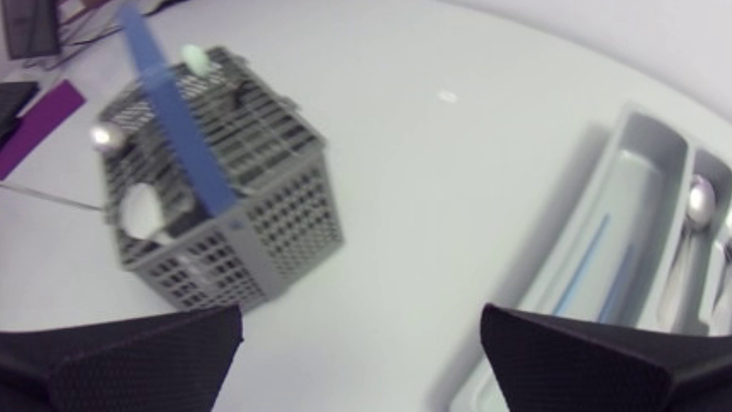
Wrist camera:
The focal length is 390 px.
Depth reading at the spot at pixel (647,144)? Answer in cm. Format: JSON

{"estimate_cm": 33.8}

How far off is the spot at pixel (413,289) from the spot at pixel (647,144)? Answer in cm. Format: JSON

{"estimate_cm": 30.1}

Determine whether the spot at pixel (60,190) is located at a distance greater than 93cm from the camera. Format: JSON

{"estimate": false}

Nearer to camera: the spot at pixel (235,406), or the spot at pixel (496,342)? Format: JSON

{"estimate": "spot at pixel (496,342)"}

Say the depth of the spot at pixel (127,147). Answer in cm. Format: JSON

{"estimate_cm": 25.7}

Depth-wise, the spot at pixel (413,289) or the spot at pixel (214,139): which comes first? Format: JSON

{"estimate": "spot at pixel (214,139)"}

